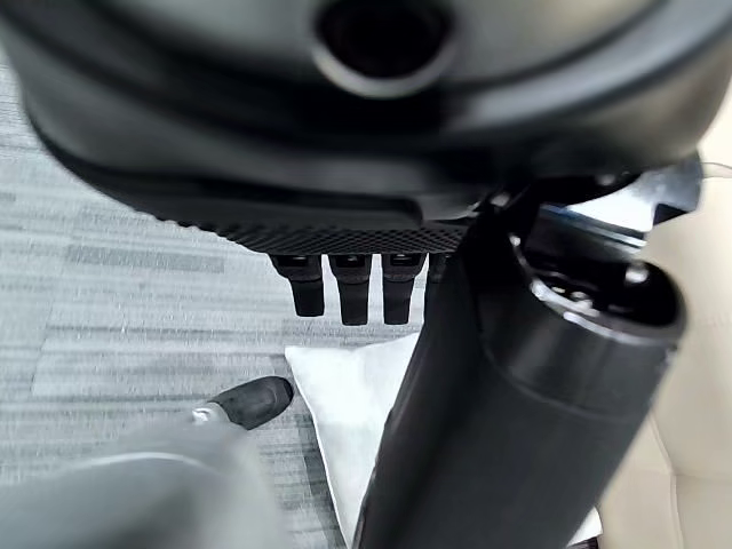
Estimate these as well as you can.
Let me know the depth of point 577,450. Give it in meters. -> 0.057
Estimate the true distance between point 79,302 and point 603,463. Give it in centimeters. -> 72.1
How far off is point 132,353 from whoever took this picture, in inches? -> 21.8
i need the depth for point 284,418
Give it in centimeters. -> 55.7
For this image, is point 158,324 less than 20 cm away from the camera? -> No.
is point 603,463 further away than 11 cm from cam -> No.
